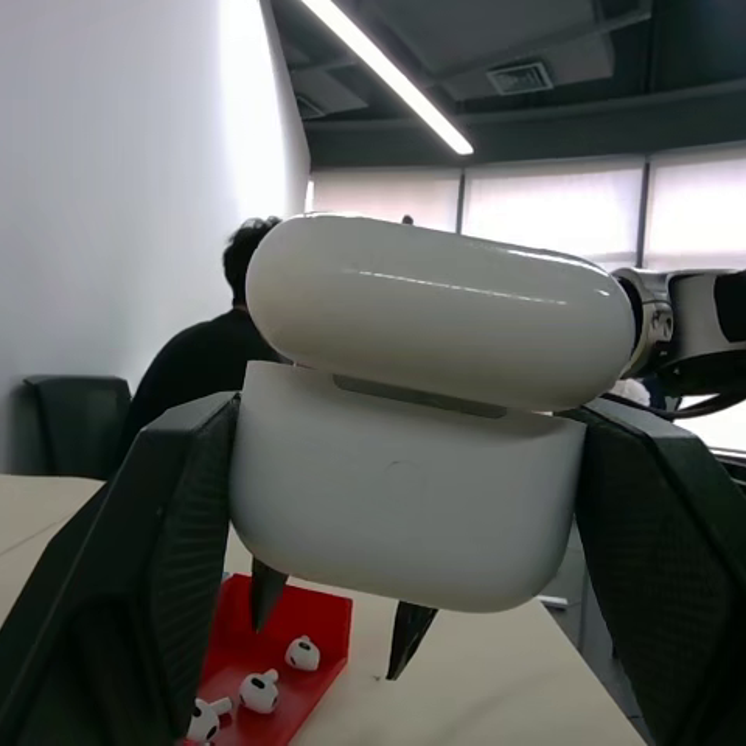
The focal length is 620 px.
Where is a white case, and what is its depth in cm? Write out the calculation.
Location: (417, 504)
Edge pixels: (234, 461), (569, 527)
Size in pixels = √((569 - 234)² + (527 - 461)²) = 341 px
True size ≈ 4.8 cm
Depth = focal length · true size / size in pixels = 620 · 4.8 / 341 = 8.7 cm
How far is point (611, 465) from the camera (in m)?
0.083
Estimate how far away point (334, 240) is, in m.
0.077
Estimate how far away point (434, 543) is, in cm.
8.3
